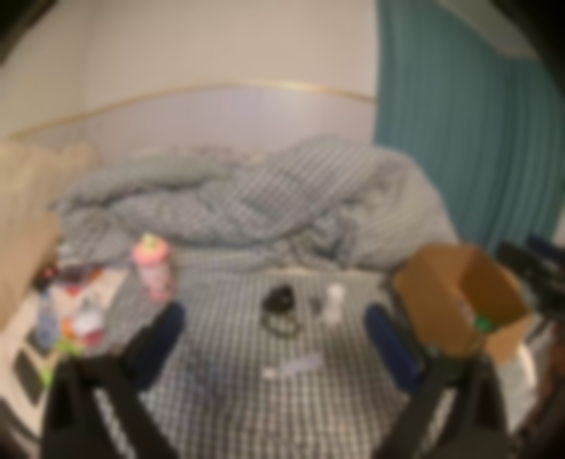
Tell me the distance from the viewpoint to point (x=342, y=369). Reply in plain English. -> Around 33.5 centimeters.
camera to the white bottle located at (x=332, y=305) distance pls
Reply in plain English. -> It's about 39.5 centimeters away.
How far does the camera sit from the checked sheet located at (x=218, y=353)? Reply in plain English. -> The checked sheet located at (x=218, y=353) sits about 35.7 centimeters away.
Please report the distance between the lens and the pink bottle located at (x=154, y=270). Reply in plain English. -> That's 41.5 centimeters.
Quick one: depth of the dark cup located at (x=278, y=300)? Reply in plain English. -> 43.2 centimeters or so.
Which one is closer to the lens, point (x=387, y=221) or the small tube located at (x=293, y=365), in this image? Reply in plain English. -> The small tube located at (x=293, y=365), by the look of it.
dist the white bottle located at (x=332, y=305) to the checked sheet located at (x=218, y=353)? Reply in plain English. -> It's about 23.3 centimeters.
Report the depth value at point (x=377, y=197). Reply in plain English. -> The depth is 55.0 centimeters.
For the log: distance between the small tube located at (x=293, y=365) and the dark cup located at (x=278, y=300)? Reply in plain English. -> They're about 13.8 centimeters apart.
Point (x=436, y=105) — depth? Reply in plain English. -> Close to 104.2 centimeters.
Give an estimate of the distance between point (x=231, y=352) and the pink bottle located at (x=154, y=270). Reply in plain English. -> 23.4 centimeters or so.
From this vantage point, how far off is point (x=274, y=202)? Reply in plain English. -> It's about 49.0 centimeters away.
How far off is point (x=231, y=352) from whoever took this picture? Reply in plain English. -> About 36.1 centimeters from the camera.
